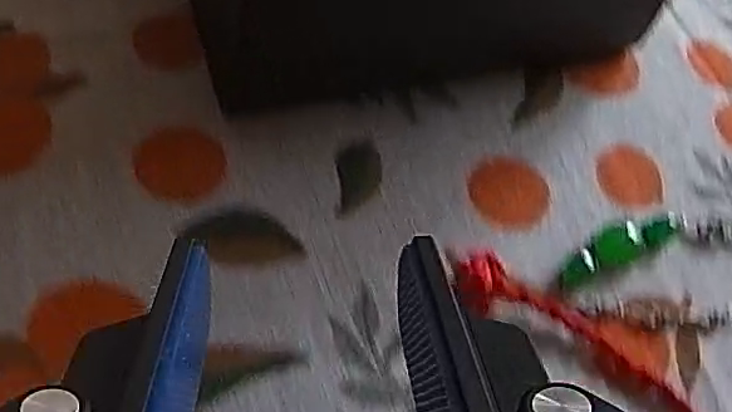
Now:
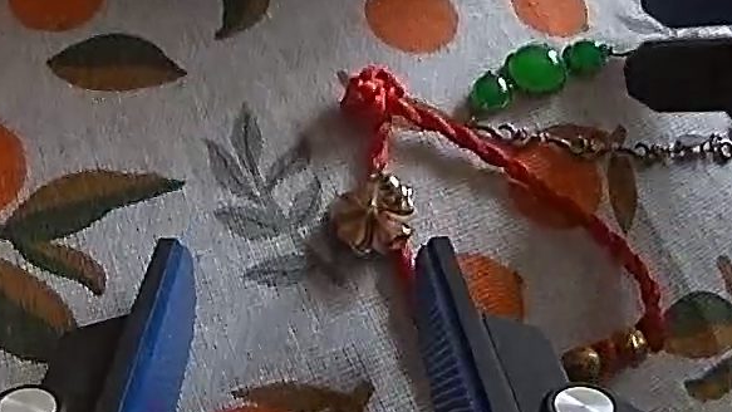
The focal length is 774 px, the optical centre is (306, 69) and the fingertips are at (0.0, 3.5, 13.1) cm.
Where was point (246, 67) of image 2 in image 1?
[363, 244]
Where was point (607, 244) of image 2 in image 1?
[673, 405]
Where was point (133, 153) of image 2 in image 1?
[261, 327]
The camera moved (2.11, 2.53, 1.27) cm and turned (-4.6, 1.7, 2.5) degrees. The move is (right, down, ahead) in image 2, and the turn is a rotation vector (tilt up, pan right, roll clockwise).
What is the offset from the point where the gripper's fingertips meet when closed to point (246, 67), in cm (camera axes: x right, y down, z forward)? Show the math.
Match in image 1: (363, 244)
Lens distortion: small
Corrected for the turn = (363, 244) rotated by (4.6, -1.7, -2.5) degrees = (345, 177)
Parallax in y = 177 - 67 = 110 px
Pixels from centre = 177 - 69 = 108 px
Depth = (focal length * move down - pixels from centre * move ahead) / parallax = (774 * 2.53 - 108 * 1.27) / 110 = (1958.22 - 137.16) / 110 = 1821.06 / 110 = 16.6 cm
Right of the camera = (x - centre x) * depth / focal length = (246 - 306) * 16.6 / 774 = -1.3 cm
Down from the camera = (y - centre y) * depth / focal length = (67 - 69) * 16.6 / 774 = 0.0 cm
From the fingertips = (right, down, depth) - fingertips = (-1.3, 0.0, 16.6) - (0.0, 3.5, 13.1) = (-1.3, -3.5, 3.5) cm
Between the fingers? no
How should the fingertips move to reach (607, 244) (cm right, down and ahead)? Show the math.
Match in image 1: (673, 405)
Lens distortion: too large to triangulate
Depth: about 14.3 cm
Right of the camera: about 6.0 cm
Down from the camera: about 3.5 cm
From the fingertips = (right, down, depth) - fingertips = (6.0, 3.5, 14.3) - (0.0, 3.5, 13.1) = (6.0, 0.0, 1.2) cm
Between the fingers? no
